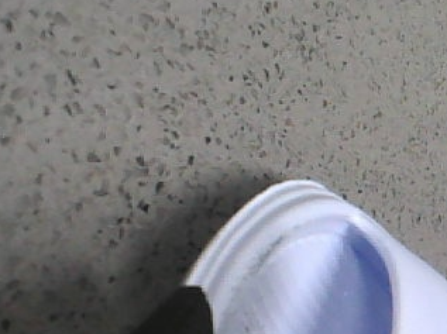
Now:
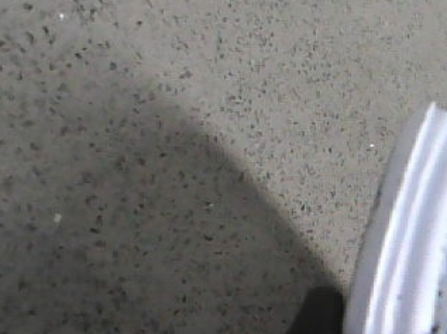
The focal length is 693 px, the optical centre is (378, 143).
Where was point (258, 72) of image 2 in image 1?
[432, 114]
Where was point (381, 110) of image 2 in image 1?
out of view
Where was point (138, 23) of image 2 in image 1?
[342, 61]
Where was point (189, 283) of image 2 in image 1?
hidden
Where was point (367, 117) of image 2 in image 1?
out of view
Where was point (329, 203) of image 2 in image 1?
out of view
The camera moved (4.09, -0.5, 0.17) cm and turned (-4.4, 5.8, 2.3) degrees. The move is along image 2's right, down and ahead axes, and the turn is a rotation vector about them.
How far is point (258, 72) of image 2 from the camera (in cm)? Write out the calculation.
Match in image 1: (432, 114)
Lens distortion: small
With the camera's turn undone = (432, 114) rotated by (4.4, -5.8, -2.3) degrees = (360, 60)
Disparity in x = 360 − 258 = 102 px
Pixels from centre = 360 − 378 = -18 px
Depth = (focal length × move right − pixels from centre × move ahead) / disparity = (693 × 4.09 − (-18) × 0.17) / 102 = (2834.37 − (-3.06)) / 102 = 2837.43 / 102 = 27.8 cm
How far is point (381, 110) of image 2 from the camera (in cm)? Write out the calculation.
Match in image 1: out of view, so can't triangulate
Depth by eye ≈ 37.6 cm
